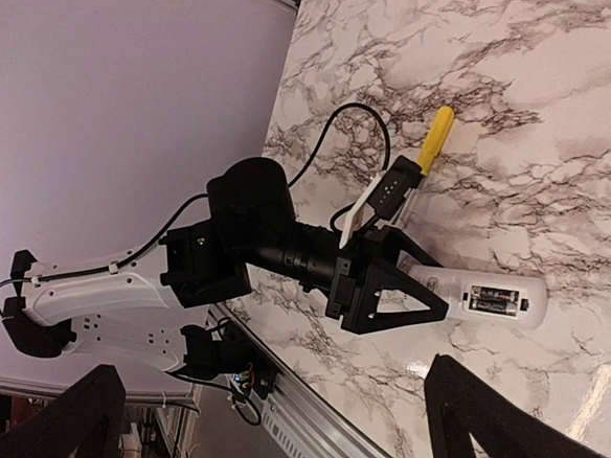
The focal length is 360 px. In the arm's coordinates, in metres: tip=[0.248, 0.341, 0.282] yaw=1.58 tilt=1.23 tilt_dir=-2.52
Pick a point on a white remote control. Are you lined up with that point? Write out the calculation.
White remote control: at (502, 300)
Where the gripper would land if lowered vertically: (547, 334)
Offset right in the picture ≈ -0.029 m
Offset up in the picture ≈ 0.036 m
Picture right, in the arm's axes = (cos(yaw), sin(yaw)) = (cos(1.58), sin(1.58)) = (-0.009, 1.000)
Picture up, in the arm's axes = (-sin(yaw), cos(yaw)) = (-1.000, -0.009)
Move = offset right × picture right + offset up × picture up = -0.029 × (-0.009, 1.000) + 0.036 × (-1.000, -0.009) = (-0.036, -0.029) m
Goal = tip + move = (0.248, 0.341) + (-0.036, -0.029) = (0.212, 0.312) m
Length of the move = √((-0.036)² + (-0.029)²) = 0.046 m
Lined up (within 0.02 m)? 0.046 ≥ 0.02, so no
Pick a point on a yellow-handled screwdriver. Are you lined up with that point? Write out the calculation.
Yellow-handled screwdriver: at (439, 129)
Where the gripper would land if lowered vertically: (547, 334)
Offset right in the picture ≈ -0.060 m
Offset up in the picture ≈ 0.229 m
Picture right, in the arm's axes = (cos(yaw), sin(yaw)) = (cos(1.58), sin(1.58)) = (-0.009, 1.000)
Picture up, in the arm's axes = (-sin(yaw), cos(yaw)) = (-1.000, -0.009)
Move = offset right × picture right + offset up × picture up = -0.060 × (-0.009, 1.000) + 0.229 × (-1.000, -0.009) = (-0.228, -0.062) m
Goal = tip + move = (0.248, 0.341) + (-0.228, -0.062) = (0.020, 0.279) m
Length of the move = √((-0.228)² + (-0.062)²) = 0.236 m
Lined up (within 0.02 m)? 0.236 ≥ 0.02, so no
